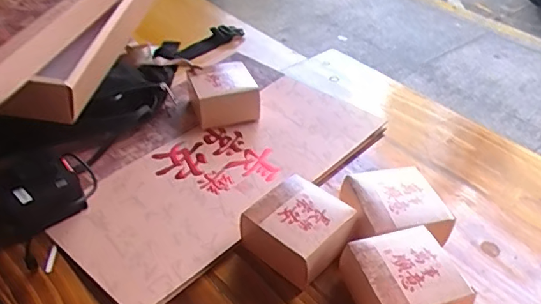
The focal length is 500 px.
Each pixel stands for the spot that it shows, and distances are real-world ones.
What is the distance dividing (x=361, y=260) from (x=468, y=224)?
0.17 meters

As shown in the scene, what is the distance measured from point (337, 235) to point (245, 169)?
0.611ft

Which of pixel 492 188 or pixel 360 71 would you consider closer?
pixel 492 188

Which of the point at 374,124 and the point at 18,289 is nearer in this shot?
the point at 18,289

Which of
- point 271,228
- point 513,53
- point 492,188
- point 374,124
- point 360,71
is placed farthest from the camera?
point 513,53

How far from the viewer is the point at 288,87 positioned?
2.586 feet

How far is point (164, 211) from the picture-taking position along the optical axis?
583 mm

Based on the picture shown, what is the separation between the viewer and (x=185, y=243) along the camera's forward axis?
542 mm

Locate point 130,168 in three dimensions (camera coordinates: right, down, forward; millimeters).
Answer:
(-179, 21, 644)

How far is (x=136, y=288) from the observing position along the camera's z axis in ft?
1.59

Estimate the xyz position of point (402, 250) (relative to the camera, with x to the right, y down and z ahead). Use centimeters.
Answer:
(12.5, 9.3, 47.5)

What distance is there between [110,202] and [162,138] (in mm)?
135

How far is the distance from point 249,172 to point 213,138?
8.7 cm

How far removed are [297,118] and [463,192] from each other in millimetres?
244

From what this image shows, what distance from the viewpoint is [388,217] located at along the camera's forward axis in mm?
511

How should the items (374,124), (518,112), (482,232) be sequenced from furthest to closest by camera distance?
(518,112) > (374,124) > (482,232)

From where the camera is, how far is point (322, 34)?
2847 millimetres

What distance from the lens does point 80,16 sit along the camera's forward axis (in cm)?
65.8

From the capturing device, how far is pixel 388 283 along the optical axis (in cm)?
44.8

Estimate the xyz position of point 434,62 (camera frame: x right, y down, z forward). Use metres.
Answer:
(0.833, -0.451, 2.555)

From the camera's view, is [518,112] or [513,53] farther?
[513,53]

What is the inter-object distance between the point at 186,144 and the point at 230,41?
1.044 feet

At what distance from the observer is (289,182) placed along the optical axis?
545 millimetres
